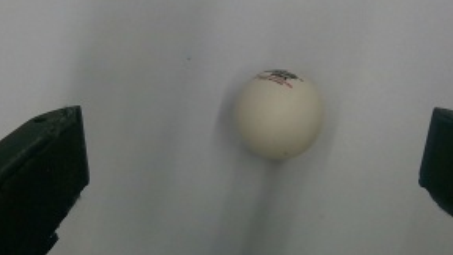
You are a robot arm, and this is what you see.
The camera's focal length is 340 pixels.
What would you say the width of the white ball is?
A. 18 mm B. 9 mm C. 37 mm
C

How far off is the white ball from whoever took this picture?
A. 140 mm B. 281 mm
A

